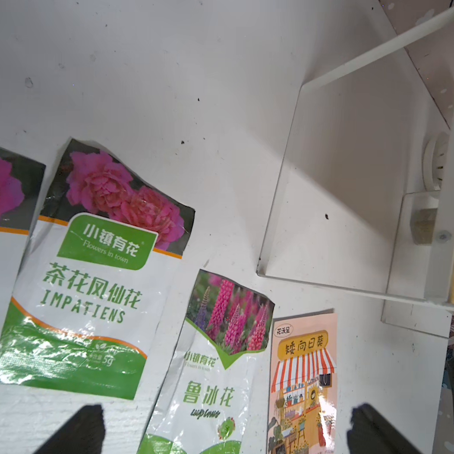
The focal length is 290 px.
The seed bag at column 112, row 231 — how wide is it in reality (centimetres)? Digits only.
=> 9.7
